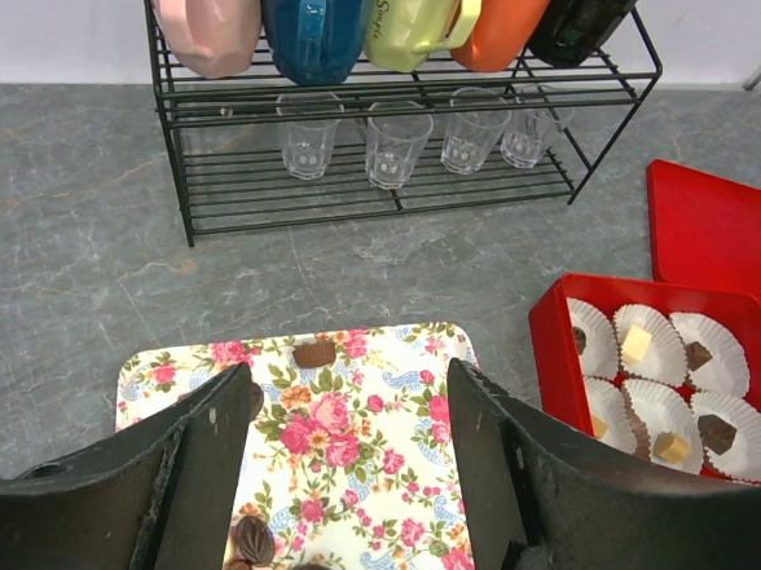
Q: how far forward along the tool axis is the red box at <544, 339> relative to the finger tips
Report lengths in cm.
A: About 19.1 cm
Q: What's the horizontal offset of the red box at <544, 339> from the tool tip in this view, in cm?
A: Right: 17.4 cm
